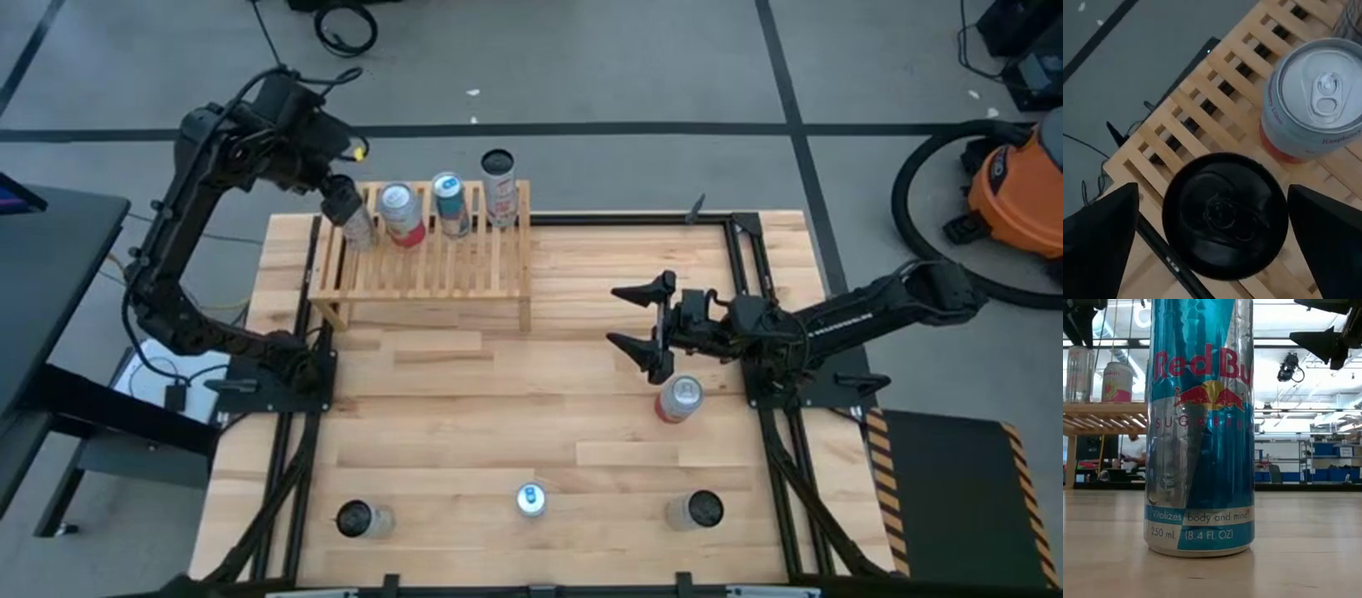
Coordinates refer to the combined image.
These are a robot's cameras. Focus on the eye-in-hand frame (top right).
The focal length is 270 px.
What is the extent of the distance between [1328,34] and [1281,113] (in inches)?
6.44

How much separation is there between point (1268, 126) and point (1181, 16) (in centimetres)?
140.8

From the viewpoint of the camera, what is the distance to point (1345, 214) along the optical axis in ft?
0.261

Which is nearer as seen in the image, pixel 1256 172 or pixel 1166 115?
pixel 1256 172

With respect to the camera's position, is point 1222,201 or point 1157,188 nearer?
point 1222,201

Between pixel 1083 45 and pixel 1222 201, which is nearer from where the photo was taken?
pixel 1222 201

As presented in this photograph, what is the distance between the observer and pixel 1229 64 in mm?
282

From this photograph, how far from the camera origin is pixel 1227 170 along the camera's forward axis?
11.8 cm

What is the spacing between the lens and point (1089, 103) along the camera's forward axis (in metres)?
1.418

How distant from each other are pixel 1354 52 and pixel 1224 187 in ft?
0.337

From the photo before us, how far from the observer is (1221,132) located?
274 millimetres

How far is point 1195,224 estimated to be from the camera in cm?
11.6

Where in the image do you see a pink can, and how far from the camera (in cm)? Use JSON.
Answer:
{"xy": [1326, 91], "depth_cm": 14.5}

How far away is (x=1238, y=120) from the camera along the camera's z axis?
0.894 feet

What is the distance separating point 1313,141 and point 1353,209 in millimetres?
75

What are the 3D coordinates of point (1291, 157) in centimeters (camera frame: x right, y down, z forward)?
(6.1, 0.6, 21.4)

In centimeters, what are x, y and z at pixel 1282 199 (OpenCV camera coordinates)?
(2.9, 2.1, 11.4)

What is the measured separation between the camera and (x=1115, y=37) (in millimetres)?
1440
